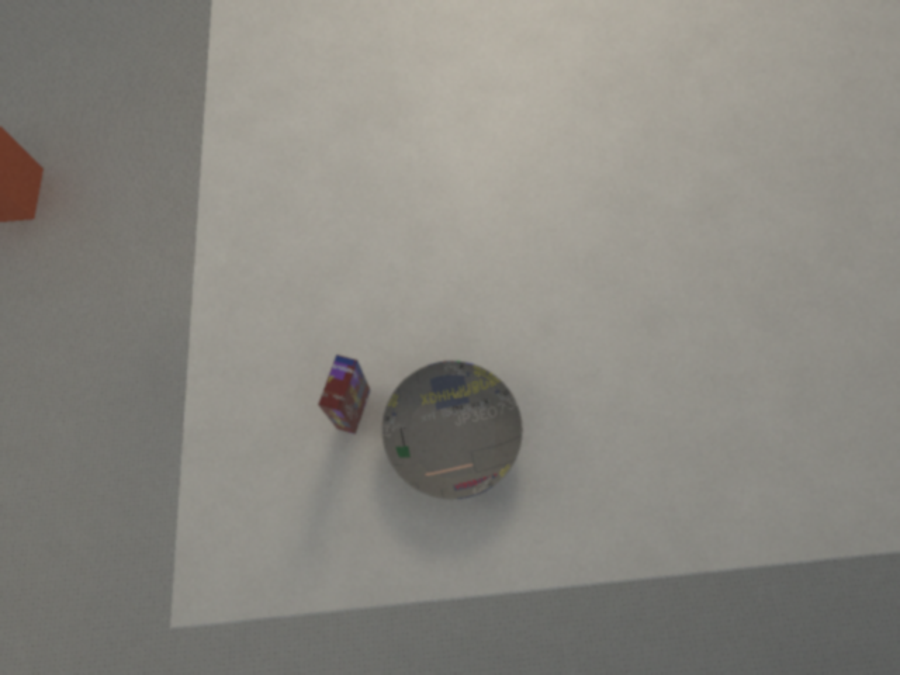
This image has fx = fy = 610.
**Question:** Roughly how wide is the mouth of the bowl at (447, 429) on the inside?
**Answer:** 13.3 cm

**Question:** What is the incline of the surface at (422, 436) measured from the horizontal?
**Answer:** 0 degrees

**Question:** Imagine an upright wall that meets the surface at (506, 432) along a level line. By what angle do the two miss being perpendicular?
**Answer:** 42 degrees

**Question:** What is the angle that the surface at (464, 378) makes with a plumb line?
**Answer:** 46 degrees

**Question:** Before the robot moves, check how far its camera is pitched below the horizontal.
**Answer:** 68 degrees

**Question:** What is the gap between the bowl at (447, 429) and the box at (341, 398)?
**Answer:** 2.6 cm

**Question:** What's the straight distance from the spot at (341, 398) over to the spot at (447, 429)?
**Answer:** 12.7 cm

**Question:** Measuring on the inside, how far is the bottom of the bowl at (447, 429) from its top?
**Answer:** 2.6 cm

